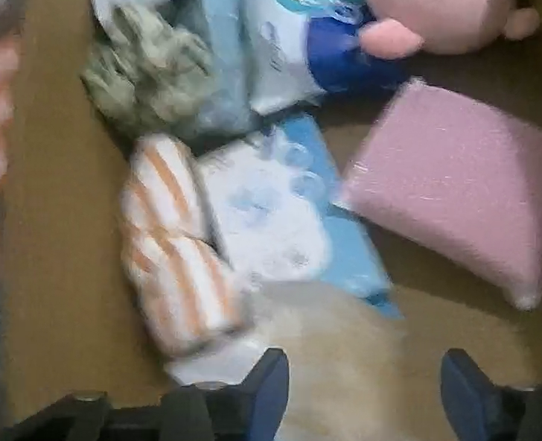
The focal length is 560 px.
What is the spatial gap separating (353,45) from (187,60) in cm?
8.6

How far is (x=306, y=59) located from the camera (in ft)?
0.91

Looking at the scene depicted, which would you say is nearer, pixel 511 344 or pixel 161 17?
pixel 511 344

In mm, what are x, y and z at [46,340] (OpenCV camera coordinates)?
(-87, 45, 199)

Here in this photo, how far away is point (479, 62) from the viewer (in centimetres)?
28.8

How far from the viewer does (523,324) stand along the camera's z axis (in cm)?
24.3

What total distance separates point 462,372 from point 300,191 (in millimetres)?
172

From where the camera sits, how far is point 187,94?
285 mm

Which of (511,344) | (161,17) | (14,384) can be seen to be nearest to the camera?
(14,384)

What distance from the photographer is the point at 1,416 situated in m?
0.36

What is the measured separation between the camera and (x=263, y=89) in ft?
0.94

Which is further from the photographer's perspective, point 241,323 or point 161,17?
point 161,17

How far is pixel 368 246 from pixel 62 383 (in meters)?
0.15

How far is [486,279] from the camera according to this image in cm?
25.0

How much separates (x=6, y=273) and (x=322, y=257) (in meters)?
0.14

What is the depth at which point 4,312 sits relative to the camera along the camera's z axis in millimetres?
193

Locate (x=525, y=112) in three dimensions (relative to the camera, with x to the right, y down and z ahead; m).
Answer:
(0.135, -0.059, 0.274)

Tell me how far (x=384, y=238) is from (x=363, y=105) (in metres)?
0.08

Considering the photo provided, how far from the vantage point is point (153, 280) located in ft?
0.84

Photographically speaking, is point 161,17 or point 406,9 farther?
point 161,17

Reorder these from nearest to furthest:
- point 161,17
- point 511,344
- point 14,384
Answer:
point 14,384 < point 511,344 < point 161,17

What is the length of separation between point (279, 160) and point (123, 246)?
9.3 centimetres

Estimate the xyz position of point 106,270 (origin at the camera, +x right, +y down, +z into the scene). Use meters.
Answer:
(-0.081, 0.024, 0.263)
